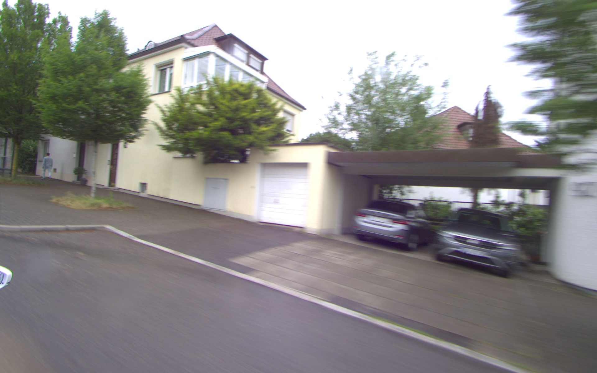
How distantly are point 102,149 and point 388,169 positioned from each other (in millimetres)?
15959

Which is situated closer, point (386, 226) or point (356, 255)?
point (356, 255)

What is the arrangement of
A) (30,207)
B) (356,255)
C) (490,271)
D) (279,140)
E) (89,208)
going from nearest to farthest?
(356,255) < (490,271) < (30,207) < (89,208) < (279,140)

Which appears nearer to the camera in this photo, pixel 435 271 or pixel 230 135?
pixel 435 271

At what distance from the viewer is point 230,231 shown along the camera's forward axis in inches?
360

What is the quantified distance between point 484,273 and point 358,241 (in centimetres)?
365

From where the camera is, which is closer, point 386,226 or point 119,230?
point 119,230

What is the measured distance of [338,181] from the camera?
1071cm

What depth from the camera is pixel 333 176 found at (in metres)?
10.5

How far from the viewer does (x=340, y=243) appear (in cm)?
898

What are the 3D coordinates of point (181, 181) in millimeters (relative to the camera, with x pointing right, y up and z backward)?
(-5210, 557, -13455)

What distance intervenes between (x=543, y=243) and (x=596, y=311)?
17.3 ft

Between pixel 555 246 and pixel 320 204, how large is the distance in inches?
254

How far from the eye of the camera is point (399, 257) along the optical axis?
8161mm

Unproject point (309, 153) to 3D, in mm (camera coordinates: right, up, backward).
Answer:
(328, 1307, -10103)

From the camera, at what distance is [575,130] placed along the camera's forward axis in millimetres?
4167

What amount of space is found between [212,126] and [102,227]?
13.4 ft

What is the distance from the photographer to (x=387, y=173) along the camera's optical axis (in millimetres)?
9799

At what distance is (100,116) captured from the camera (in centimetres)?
1025

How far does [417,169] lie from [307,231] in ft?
12.6

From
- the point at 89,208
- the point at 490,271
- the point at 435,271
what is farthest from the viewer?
the point at 89,208

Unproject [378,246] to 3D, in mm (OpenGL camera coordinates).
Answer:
(2413, -1512, -9434)

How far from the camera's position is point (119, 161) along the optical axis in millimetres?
16275
